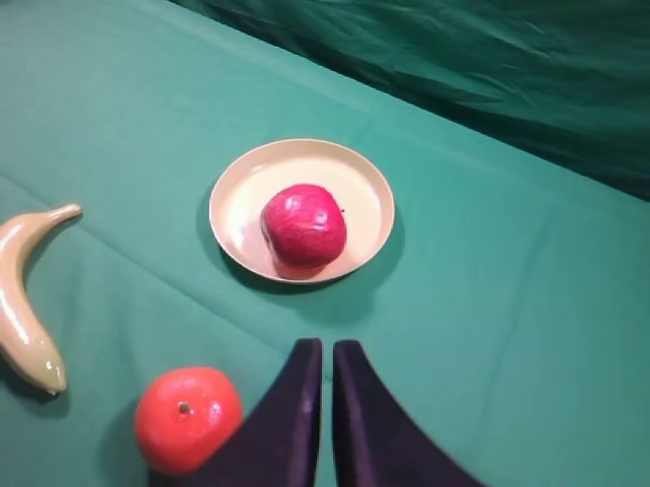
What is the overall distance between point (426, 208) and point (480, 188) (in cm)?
6.6

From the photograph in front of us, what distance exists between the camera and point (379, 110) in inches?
22.43

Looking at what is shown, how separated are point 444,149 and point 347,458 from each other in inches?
19.56

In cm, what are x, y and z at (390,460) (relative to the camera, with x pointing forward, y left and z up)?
(7.1, -0.9, -3.2)

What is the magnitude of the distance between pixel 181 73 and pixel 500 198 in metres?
0.380

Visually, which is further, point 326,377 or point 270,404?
point 326,377

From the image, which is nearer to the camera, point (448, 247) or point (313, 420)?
point (313, 420)

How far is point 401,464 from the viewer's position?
0.231ft

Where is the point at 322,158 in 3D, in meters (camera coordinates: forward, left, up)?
(0.510, 0.001, 0.078)

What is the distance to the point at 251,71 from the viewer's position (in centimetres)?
59.0

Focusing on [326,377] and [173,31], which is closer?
[326,377]

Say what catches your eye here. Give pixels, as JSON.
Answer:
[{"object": "plate", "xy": [366, 193]}]

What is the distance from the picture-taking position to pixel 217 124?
54.1 cm

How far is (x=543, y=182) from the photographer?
1.739 ft

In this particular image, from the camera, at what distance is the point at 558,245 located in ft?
1.608

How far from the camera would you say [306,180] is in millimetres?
495

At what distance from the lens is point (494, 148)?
55.1 centimetres

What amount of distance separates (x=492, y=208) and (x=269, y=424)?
46.7 cm
